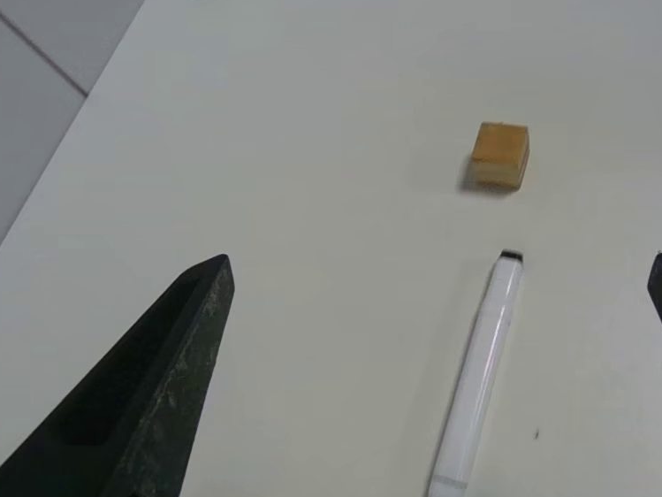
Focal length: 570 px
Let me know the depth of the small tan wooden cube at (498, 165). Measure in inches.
11.9
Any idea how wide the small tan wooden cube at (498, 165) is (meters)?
0.029
